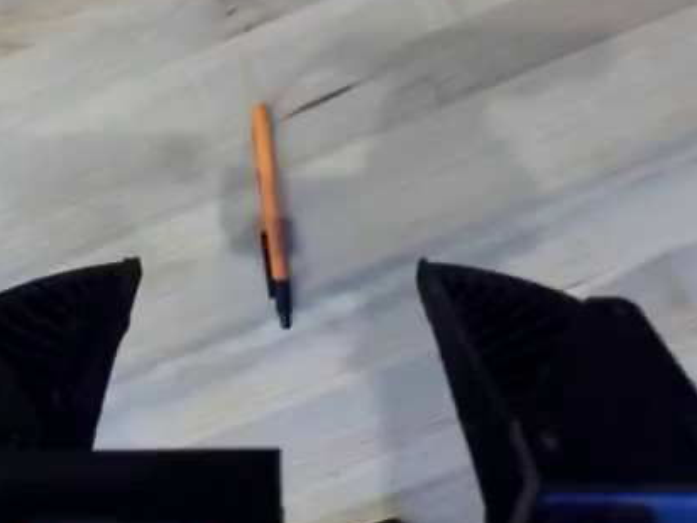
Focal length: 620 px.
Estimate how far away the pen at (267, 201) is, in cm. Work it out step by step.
Physical span ~ 14.4 cm
Edge pixels: (256, 104), (283, 327)
Apparent span = sqrt((283 - 256)**2 + (327 - 104)**2) = 225 px
Depth = focal length * physical span / apparent span = 620 * 14.4 / 225 = 39.7 cm
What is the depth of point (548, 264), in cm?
40.0
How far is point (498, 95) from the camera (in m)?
0.392
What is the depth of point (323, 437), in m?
0.418
